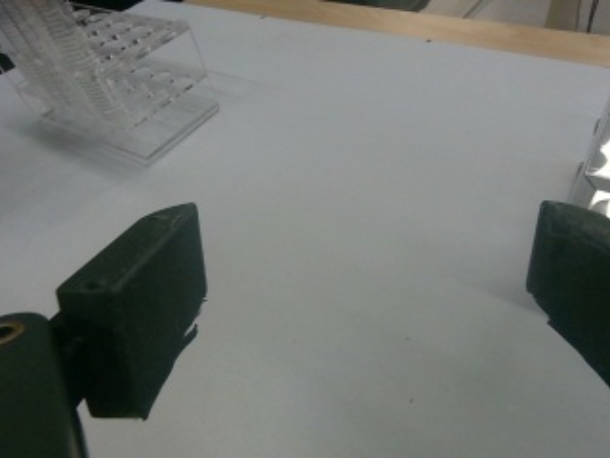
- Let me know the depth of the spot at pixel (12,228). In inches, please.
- 11.5 in
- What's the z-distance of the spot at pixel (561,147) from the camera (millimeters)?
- 256 mm
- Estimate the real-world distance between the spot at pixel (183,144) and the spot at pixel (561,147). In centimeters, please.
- 27.0 cm
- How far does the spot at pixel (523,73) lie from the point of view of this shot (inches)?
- 12.5 in
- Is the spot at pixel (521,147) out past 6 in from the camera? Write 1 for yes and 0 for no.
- 1
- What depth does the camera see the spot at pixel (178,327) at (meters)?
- 0.086 m
